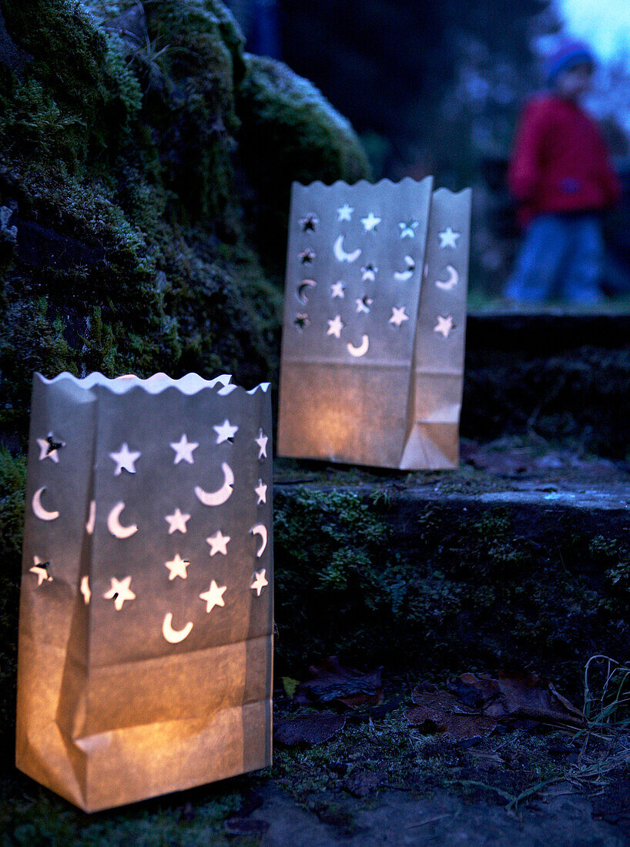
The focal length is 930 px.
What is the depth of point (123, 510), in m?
1.05
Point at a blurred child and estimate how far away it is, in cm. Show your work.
Location: (561, 188)
Opposite edges: (555, 295), (565, 41)
Span in pixels = √((565 - 555)² + (295 - 41)²) = 254 px
Actual span ≈ 95.0 cm
Distance from the camera = focal length × actual span / span in pixels = 930 × 95.0 / 254 = 347.8 cm
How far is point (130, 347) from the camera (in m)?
1.45
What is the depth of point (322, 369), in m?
1.71
